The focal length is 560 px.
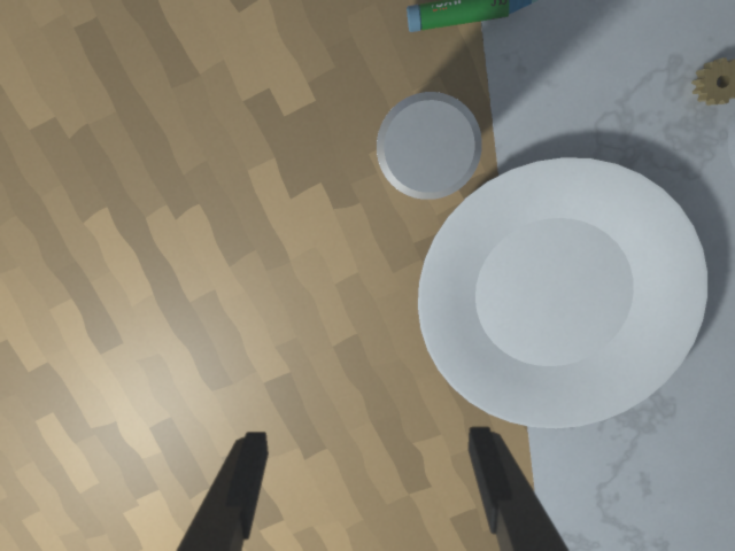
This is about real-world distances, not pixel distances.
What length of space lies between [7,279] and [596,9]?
49.3cm

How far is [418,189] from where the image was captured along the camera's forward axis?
0.282 meters

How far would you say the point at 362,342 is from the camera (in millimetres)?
449

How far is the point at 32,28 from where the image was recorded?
405 mm

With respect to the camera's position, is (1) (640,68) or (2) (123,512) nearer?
(1) (640,68)

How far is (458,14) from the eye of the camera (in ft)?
1.203

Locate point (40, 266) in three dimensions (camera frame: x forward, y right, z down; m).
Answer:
(0.452, -0.266, -0.007)

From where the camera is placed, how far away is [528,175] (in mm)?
386

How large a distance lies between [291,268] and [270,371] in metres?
0.091

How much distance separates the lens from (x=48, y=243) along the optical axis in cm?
44.7

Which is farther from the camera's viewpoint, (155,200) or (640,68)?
(155,200)

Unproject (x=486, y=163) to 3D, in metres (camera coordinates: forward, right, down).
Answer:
(0.407, 0.087, -0.082)

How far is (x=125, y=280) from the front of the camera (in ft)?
1.476

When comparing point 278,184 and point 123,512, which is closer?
point 278,184

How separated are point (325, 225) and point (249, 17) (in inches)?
6.16

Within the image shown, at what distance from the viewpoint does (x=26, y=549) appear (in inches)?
20.71

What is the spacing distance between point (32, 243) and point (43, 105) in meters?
0.110
